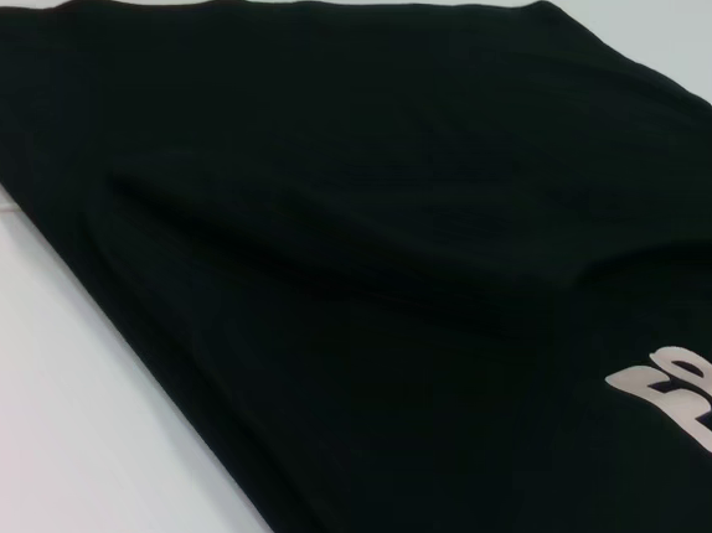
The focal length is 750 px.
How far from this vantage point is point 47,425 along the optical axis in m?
0.225

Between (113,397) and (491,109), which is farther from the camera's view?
(491,109)

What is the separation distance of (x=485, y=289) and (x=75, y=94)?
0.723ft

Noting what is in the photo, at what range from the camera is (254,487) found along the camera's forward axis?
222 millimetres

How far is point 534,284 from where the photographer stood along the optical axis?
336mm

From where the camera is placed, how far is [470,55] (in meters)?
0.547

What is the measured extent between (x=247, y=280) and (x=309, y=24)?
285 millimetres

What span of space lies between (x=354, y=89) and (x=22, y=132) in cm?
19.5

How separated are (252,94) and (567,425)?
0.826 feet

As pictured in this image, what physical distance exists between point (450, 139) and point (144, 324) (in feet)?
0.765

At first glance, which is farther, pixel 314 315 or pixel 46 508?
pixel 314 315

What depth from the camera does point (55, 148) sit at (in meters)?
0.334

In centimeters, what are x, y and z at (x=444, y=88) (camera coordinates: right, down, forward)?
(5.7, -11.5, 49.1)

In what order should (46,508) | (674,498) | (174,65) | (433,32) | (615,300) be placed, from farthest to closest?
(433,32), (174,65), (615,300), (674,498), (46,508)

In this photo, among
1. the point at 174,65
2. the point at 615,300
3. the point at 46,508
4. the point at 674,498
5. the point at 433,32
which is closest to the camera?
the point at 46,508

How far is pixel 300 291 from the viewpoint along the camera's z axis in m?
0.296

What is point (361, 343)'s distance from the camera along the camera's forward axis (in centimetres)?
27.8

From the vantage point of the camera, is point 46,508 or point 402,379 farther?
point 402,379

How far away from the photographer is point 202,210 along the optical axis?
0.311m

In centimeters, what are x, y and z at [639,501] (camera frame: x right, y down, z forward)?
(9.3, 7.7, 25.0)

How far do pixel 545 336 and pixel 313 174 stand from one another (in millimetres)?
137

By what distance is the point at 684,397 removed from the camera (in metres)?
0.299

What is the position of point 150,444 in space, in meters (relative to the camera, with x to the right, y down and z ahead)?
(-0.062, 0.054, 0.227)
